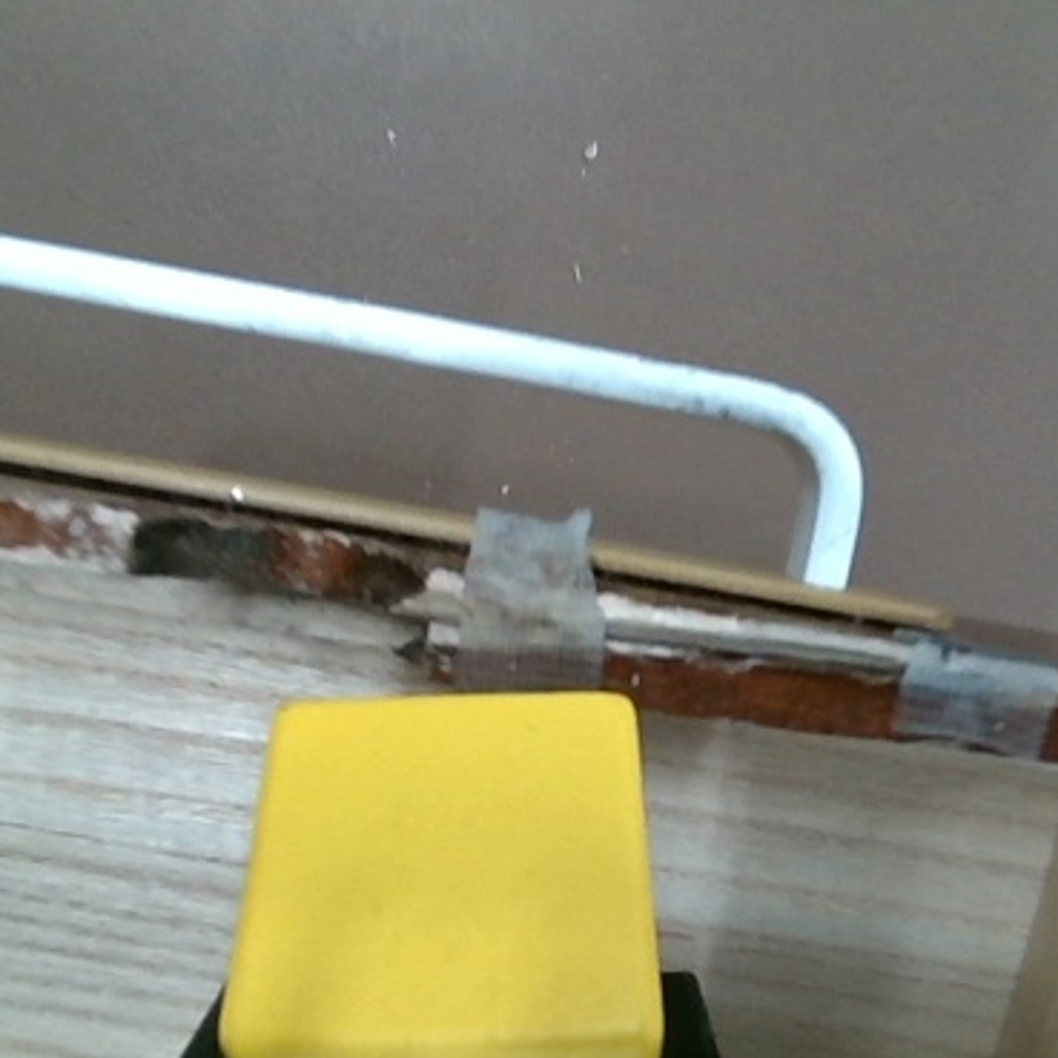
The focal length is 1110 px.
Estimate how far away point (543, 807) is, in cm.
13.6
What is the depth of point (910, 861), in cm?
22.5
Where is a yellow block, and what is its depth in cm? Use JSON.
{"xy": [442, 1004], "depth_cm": 12.7}
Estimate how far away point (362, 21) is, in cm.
29.7
